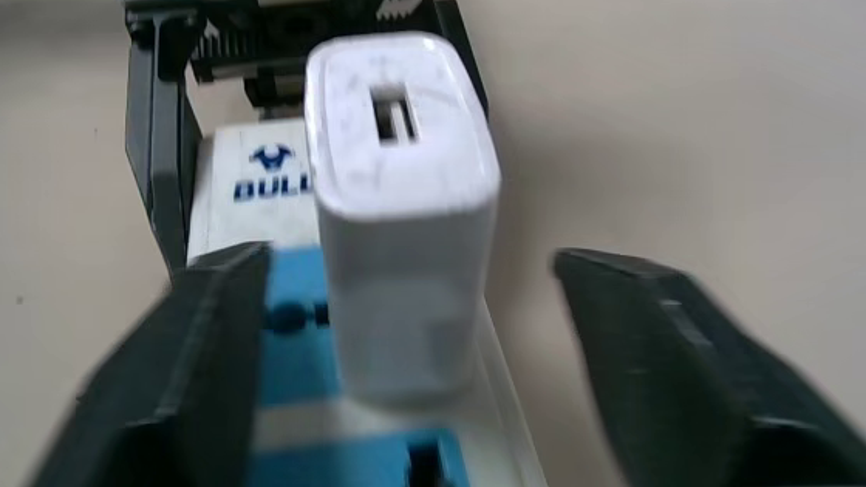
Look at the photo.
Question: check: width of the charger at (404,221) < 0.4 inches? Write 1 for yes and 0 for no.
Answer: 0

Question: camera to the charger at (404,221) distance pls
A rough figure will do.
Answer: 0.08 meters from the camera.

